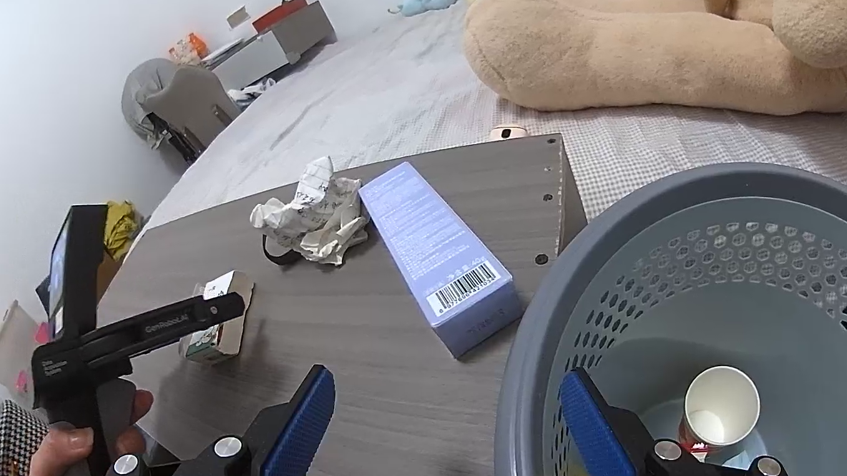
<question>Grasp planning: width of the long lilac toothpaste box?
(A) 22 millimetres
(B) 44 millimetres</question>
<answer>B</answer>
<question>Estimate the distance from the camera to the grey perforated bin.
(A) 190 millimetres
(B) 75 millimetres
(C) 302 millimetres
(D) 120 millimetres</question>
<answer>A</answer>
